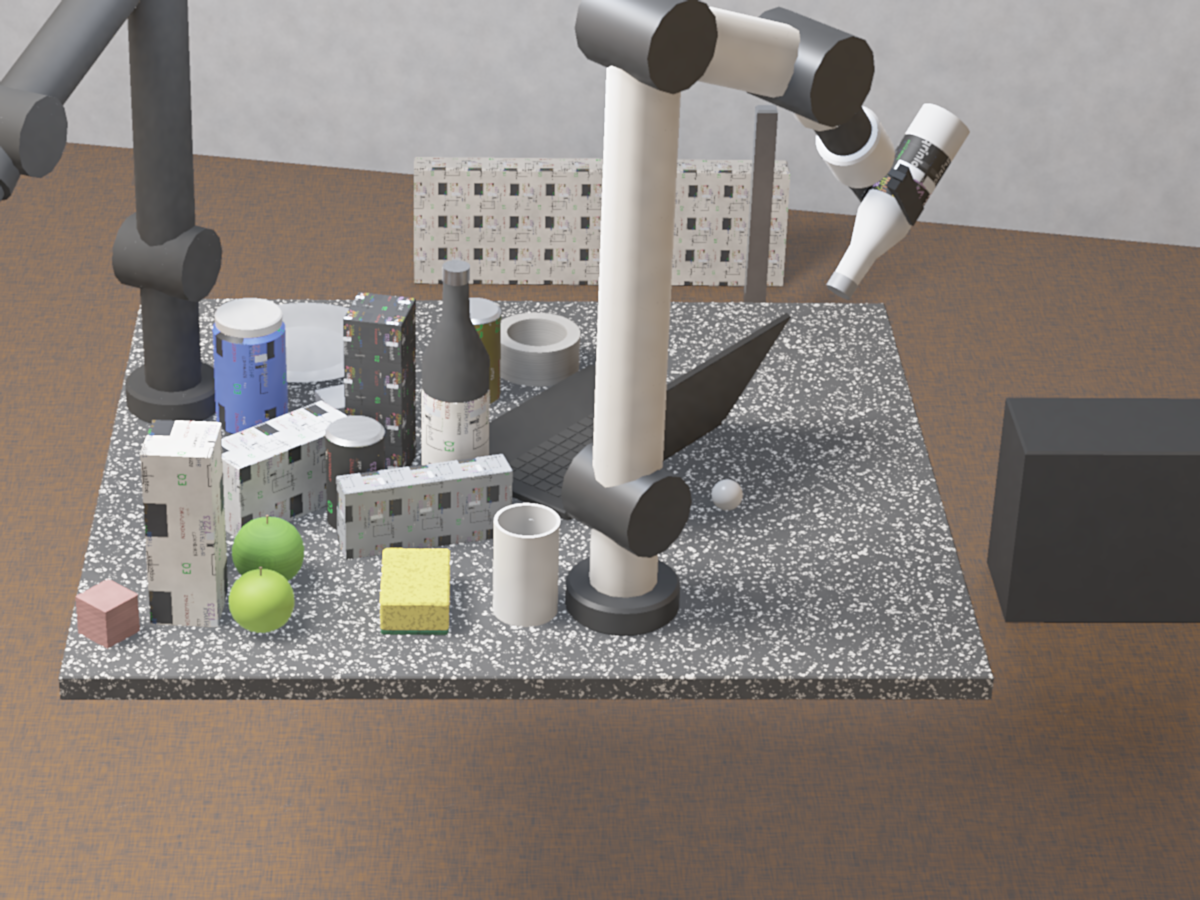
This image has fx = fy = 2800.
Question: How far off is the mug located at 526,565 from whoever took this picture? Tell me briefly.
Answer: Estimated at 2.97m.

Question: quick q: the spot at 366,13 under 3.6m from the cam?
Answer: no

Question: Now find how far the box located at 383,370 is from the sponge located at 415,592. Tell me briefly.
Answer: Looks like 0.32m.

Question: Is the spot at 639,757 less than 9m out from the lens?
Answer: yes

